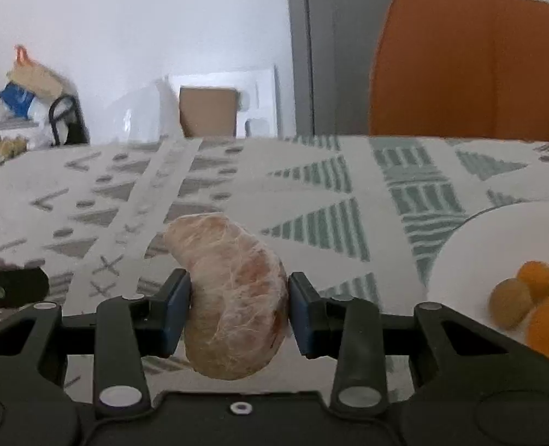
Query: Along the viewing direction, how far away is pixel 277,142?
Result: 0.429 meters
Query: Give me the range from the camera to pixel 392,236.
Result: 0.280 meters
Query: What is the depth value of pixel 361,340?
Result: 0.079 meters
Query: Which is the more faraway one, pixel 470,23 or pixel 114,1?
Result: pixel 114,1
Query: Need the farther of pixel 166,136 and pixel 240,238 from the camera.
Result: pixel 166,136
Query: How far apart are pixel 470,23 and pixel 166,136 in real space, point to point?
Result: 1.230 meters
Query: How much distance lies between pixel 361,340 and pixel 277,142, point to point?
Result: 0.366 meters
